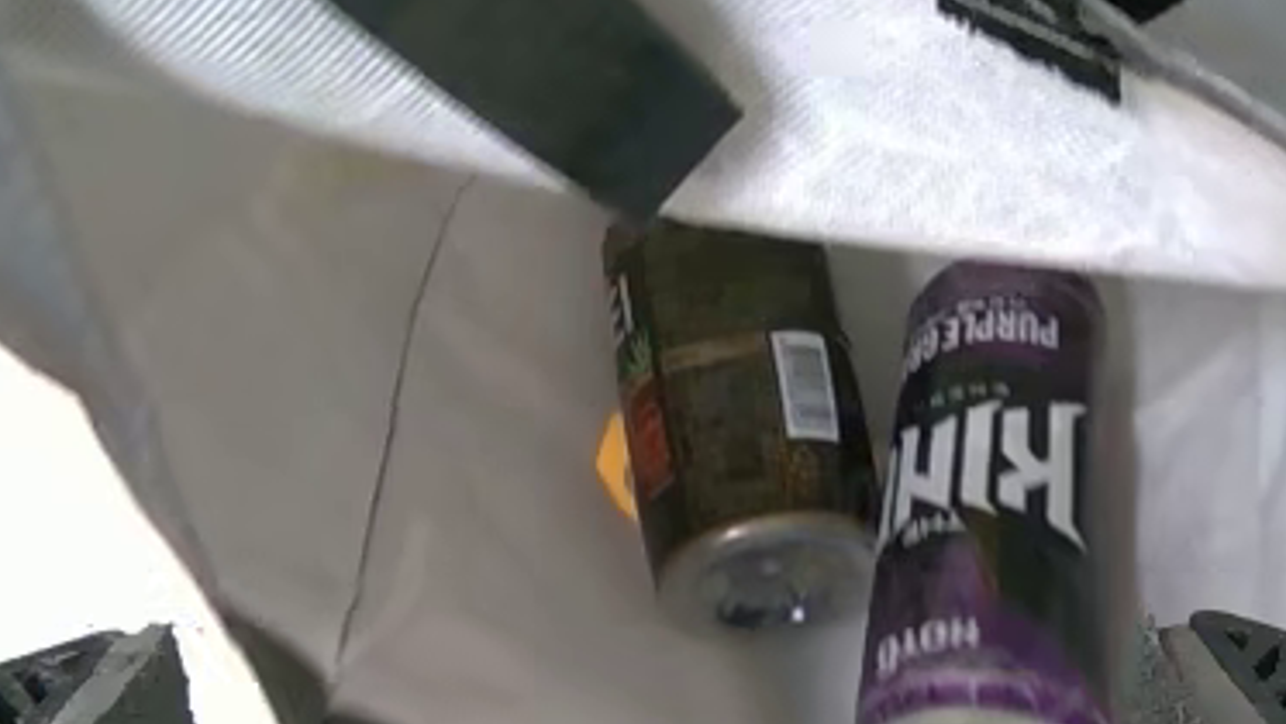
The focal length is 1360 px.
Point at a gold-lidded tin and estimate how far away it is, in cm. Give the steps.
Position in the image: (749, 467)
Opposite edges: (628, 438), (860, 405)
Size in pixels = √((860 − 628)² + (438 − 405)²) = 234 px
Physical size ≈ 6.1 cm
Distance = focal length × physical size ÷ size in pixels = 1360 × 6.1 ÷ 234 = 35.5 cm
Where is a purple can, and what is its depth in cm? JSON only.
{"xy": [980, 711], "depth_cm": 28.3}
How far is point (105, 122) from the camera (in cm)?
19.4
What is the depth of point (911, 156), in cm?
19.4
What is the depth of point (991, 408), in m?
0.333
